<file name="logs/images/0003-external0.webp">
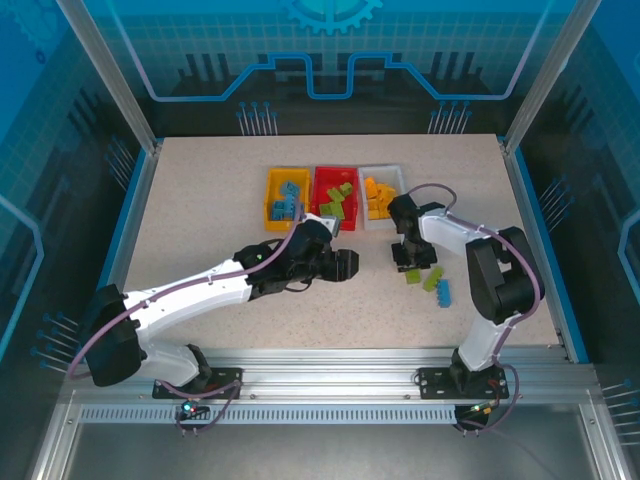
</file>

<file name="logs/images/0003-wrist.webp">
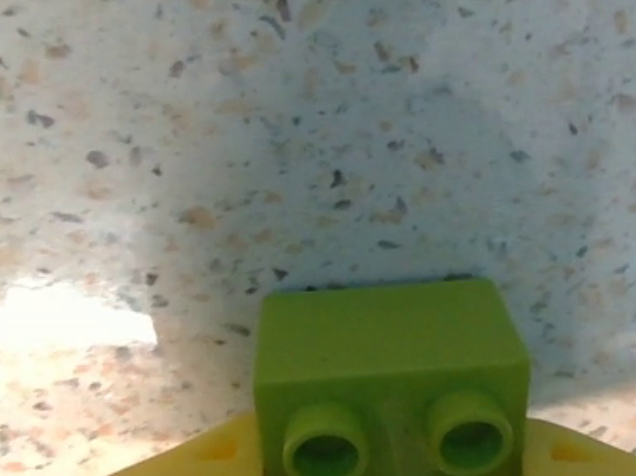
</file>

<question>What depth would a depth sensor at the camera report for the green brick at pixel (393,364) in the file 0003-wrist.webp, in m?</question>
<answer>0.076 m.</answer>
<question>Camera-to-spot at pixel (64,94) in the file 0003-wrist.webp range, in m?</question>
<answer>0.080 m.</answer>
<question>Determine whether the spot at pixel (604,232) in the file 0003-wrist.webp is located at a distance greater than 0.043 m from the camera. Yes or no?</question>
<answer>Yes.</answer>
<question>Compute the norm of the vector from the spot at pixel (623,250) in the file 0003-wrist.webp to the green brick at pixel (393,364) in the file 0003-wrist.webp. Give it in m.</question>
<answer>0.039 m.</answer>
